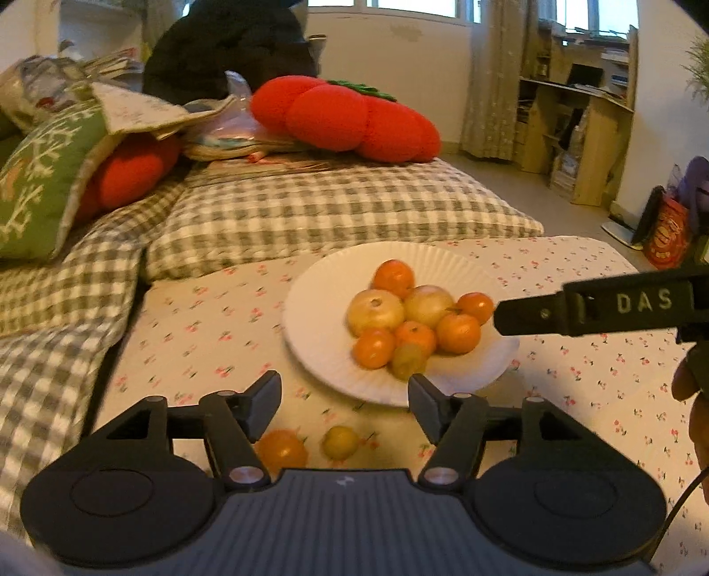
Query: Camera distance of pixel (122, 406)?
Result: 24.8 cm
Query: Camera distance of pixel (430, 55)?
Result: 176.1 cm
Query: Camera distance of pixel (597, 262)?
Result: 42.9 cm
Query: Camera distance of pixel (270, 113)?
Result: 47.1 cm
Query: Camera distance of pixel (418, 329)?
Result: 26.4 cm
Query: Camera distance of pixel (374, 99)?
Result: 49.1 cm
